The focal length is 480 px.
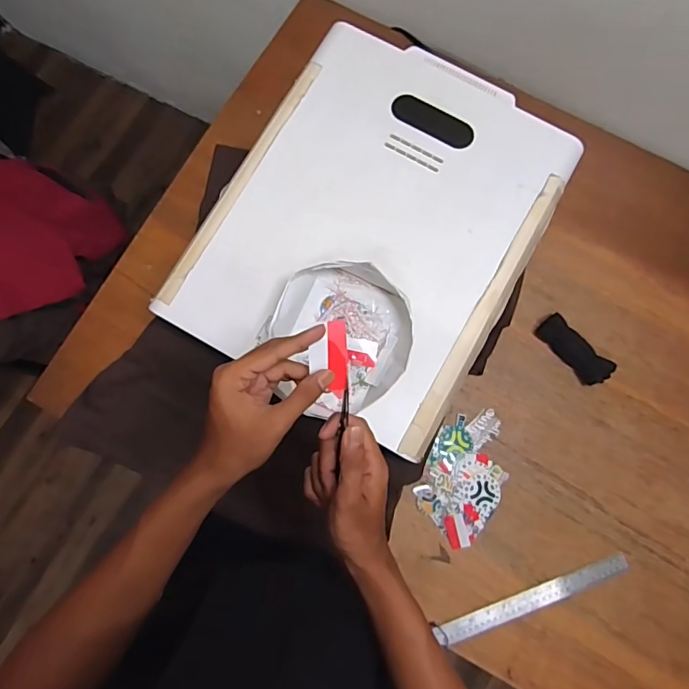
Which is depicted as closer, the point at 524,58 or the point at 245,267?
the point at 245,267

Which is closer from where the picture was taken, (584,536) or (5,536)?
(584,536)

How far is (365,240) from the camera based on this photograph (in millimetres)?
646

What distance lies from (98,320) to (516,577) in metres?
0.777

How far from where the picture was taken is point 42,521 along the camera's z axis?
57.81 inches

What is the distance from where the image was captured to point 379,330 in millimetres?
612

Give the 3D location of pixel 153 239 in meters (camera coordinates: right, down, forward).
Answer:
(-0.320, -0.177, 0.794)

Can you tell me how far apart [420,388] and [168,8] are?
1.557m

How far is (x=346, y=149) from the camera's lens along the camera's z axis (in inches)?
25.99

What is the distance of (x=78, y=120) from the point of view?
1.775m

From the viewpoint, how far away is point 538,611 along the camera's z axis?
72.9 centimetres

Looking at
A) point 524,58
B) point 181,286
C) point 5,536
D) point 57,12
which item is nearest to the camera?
point 181,286

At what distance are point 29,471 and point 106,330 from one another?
3.288 ft

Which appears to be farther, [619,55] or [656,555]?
[619,55]

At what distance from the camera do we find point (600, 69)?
3.236 feet

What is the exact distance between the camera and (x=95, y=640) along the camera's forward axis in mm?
363

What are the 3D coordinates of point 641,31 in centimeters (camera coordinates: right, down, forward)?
(55.9, -59.1, 90.8)

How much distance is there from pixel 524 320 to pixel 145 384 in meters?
0.610

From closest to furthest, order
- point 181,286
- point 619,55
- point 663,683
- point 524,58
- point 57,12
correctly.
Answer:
point 181,286 < point 663,683 < point 619,55 < point 524,58 < point 57,12

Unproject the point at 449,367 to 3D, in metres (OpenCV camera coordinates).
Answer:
(0.135, 0.029, 0.617)

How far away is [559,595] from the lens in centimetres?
73.2

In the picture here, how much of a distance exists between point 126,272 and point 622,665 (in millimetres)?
979

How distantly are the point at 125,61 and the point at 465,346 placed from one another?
5.945 ft
